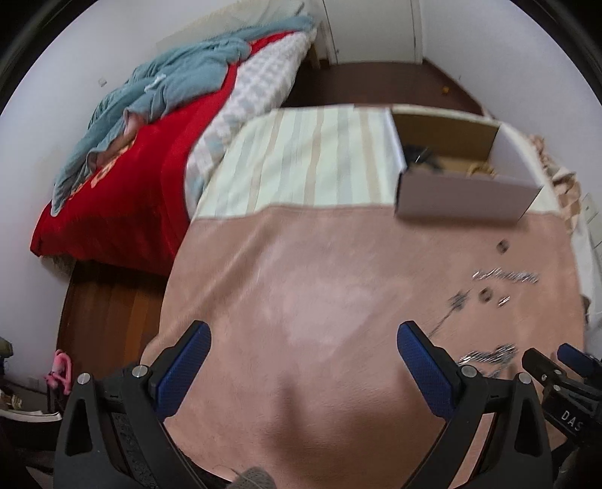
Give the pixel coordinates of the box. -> (x=463, y=195)
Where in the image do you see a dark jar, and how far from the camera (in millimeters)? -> No dark jar in view, so I can't say.
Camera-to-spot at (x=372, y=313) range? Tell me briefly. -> Close to 199 mm.
